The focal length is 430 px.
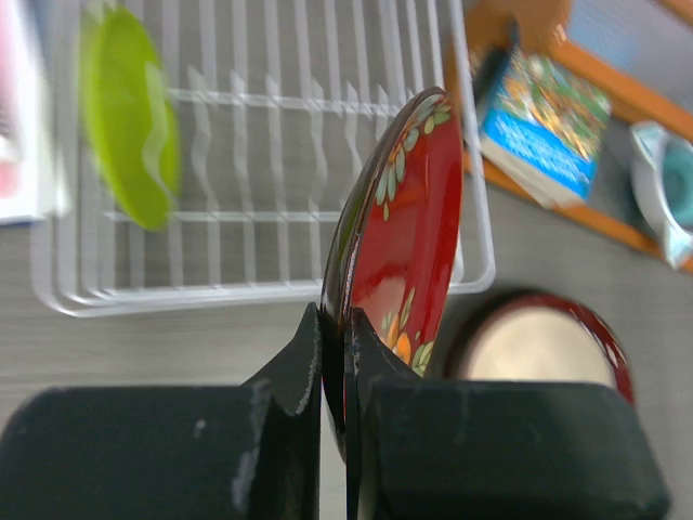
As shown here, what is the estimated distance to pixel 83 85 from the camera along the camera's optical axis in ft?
0.770

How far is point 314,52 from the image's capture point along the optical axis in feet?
1.434

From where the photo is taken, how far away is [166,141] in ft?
1.086

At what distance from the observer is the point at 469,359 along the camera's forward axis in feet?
1.359

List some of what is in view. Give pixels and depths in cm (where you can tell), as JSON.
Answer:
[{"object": "red floral plate", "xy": [406, 238], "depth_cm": 19.3}, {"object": "white wire dish rack", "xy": [271, 163]}, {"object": "lime green plate", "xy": [128, 130], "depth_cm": 27.0}]

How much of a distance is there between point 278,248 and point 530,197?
29.1cm

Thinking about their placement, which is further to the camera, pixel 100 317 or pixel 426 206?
pixel 100 317

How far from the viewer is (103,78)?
24.3 centimetres

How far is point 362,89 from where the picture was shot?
44.9 centimetres

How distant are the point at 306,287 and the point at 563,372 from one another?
0.960 ft

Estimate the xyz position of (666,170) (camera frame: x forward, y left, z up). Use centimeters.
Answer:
(51.0, -38.7, 11.1)

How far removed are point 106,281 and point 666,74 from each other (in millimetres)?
544

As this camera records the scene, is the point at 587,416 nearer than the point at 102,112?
Yes

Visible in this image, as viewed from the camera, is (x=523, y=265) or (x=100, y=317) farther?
(x=523, y=265)

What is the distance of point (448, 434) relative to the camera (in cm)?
3.2

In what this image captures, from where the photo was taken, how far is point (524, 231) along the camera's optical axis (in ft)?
1.624

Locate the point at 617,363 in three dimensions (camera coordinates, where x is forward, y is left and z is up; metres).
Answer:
(0.454, -0.291, -0.109)

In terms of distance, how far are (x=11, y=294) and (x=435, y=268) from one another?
0.324 meters
